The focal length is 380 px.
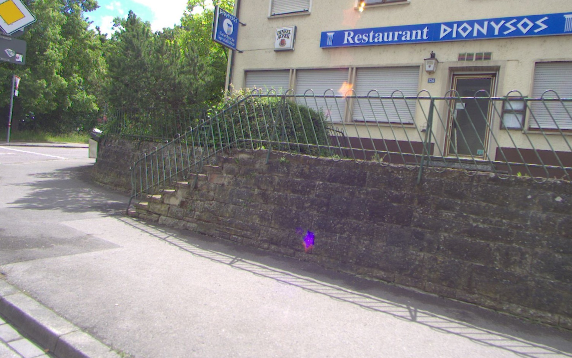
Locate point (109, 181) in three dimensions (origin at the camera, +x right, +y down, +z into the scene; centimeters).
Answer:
(-463, 6, 1035)

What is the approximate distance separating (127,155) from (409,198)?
26.1 ft

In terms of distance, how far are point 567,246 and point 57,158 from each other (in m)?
18.4

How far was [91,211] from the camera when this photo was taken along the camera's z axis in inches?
289

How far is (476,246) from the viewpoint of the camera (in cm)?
412

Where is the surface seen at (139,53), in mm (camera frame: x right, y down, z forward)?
(-3310, -2733, 8792)

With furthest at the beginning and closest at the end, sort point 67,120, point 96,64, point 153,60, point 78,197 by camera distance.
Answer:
point 67,120 > point 96,64 > point 153,60 > point 78,197

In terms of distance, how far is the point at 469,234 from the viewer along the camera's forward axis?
4179 millimetres

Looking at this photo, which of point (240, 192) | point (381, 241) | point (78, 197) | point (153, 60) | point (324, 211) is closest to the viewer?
point (381, 241)

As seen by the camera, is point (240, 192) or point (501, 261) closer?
point (501, 261)

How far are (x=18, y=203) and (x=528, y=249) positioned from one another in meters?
8.26

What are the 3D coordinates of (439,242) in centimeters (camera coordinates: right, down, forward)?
(181, 72, 433)

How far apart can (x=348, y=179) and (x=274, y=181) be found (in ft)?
4.04

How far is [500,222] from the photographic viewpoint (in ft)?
13.3

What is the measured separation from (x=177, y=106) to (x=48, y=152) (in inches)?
531

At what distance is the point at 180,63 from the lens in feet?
31.3

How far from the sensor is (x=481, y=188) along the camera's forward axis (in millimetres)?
4233

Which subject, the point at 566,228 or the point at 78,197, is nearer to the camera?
the point at 566,228

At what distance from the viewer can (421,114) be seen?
31.8 feet

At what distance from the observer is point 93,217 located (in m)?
6.91

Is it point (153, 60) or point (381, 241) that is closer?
point (381, 241)

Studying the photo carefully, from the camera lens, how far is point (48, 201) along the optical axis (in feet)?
26.0

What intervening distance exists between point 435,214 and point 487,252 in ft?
2.30
